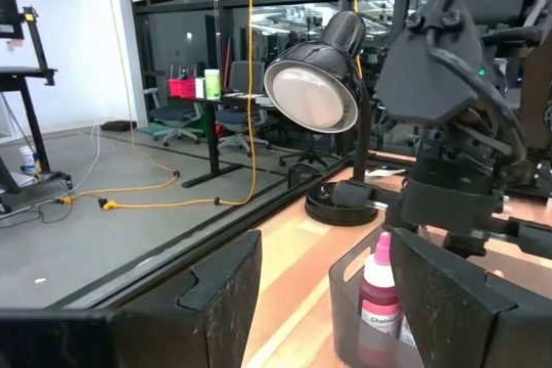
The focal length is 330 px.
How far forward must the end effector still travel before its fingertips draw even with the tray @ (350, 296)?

About 141 mm.

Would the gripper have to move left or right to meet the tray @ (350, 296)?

Right.

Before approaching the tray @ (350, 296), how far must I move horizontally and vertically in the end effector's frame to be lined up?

33 mm to the right, 132 mm down.

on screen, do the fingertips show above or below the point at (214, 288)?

Above.

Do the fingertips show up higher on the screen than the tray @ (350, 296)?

Yes.

